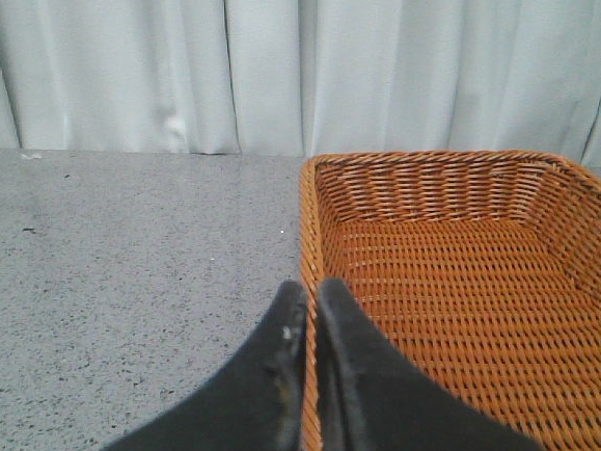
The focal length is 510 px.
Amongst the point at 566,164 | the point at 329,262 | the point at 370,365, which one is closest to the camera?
the point at 370,365

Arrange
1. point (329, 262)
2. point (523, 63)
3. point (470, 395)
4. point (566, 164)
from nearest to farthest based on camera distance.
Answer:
point (470, 395), point (329, 262), point (566, 164), point (523, 63)

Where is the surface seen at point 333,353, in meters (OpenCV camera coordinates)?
(0.005, 0.020, 0.082)

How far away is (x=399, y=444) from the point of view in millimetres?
54

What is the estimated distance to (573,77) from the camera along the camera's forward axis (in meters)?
0.562

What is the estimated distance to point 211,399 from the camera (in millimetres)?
66

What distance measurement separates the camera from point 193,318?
1.197ft

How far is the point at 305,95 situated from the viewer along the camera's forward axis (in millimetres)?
610

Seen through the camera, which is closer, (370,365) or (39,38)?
(370,365)

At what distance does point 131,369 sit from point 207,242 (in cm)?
15.3

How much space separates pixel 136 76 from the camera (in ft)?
1.979

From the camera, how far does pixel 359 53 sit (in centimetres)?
57.3

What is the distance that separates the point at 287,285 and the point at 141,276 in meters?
0.325

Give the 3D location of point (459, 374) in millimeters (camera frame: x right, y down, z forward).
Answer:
(92, 86, 302)

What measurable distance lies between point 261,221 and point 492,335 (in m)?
0.238

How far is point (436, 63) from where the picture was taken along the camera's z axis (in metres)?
0.582

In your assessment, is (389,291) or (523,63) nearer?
(389,291)

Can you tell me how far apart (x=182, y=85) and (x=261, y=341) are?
56.1 centimetres

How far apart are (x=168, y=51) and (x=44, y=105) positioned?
0.183 metres

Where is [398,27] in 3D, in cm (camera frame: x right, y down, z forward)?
(10.7, -21.8, 55.2)

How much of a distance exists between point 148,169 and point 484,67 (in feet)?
1.361

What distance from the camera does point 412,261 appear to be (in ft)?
1.326

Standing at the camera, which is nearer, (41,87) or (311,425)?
(311,425)
